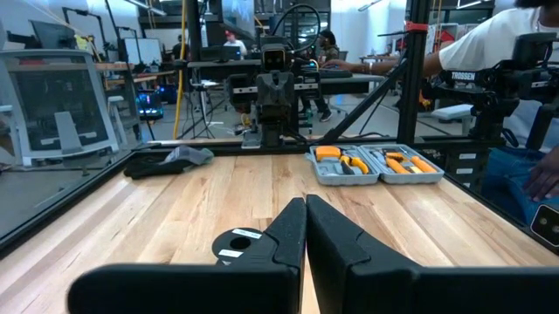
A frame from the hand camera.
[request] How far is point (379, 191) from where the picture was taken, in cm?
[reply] Around 54.8 centimeters.
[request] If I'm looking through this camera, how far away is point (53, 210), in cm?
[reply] Estimated at 49.4 centimeters.
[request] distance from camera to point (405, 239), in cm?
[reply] Roughly 40.4 centimeters.
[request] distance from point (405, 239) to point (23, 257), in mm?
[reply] That's roughly 536 millimeters.
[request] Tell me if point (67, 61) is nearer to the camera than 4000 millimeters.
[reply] Yes.
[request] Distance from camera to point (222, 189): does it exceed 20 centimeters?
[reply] Yes.
